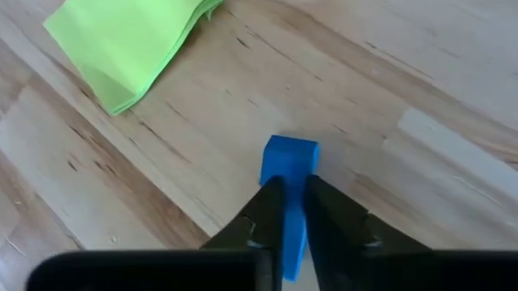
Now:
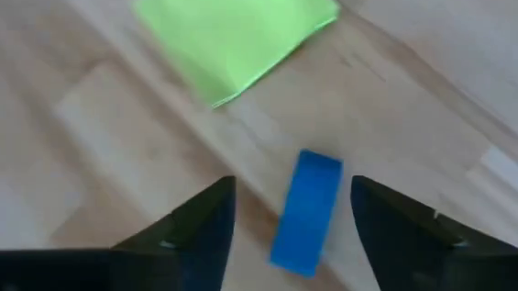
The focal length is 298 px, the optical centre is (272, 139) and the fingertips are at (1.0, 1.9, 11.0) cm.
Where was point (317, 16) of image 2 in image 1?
out of view
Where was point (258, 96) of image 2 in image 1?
[164, 95]
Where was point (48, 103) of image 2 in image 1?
out of view
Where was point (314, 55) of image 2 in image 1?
[213, 42]
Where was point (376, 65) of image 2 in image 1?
[277, 39]
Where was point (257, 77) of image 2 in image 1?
[156, 75]
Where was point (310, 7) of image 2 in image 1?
out of view
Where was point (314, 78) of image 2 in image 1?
[215, 66]
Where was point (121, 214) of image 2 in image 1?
[48, 233]
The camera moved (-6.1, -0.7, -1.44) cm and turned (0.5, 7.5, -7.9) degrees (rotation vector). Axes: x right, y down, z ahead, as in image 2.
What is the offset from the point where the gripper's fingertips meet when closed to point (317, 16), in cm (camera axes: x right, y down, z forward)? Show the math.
In image 1: out of view, so can't triangulate
Estimated depth ~ 14.7 cm
Right of the camera = (x - centre x) * depth / focal length = (317 - 272) * 14.7 / 298 = 2.2 cm
Down from the camera = (y - centre y) * depth / focal length = (16 - 139) * 14.7 / 298 = -6.1 cm
From the fingertips = (right, down, depth) - fingertips = (2.2, -6.1, 14.7) - (1.0, 1.9, 11.0) = (1.2, -8.0, 3.7) cm
Would closing now pinch that exact spot? no
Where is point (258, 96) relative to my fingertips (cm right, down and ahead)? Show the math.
In image 1: (164, 95)
Lens distortion: small
Corrected for the turn = (164, 95) rotated by (-0.5, -7.5, 7.9) degrees = (125, 77)
Shift in x = 125 - 258 = -133 px
Pixels from centre = 125 - 272 = -147 px
Depth = (focal length * move right - pixels from centre * move ahead) / shift = (298 * (-6.1) - (-147) * (-1.44)) / (-133) = (-1817.8 - 211.68) / (-133) = -2029.48 / (-133) = 15.3 cm
Right of the camera = (x - centre x) * depth / focal length = (258 - 272) * 15.3 / 298 = -0.7 cm
Down from the camera = (y - centre y) * depth / focal length = (96 - 139) * 15.3 / 298 = -2.2 cm
From the fingertips = (right, down, depth) - fingertips = (-0.7, -2.2, 15.3) - (1.0, 1.9, 11.0) = (-1.7, -4.1, 4.3) cm
Would closing now pinch that exact spot? no
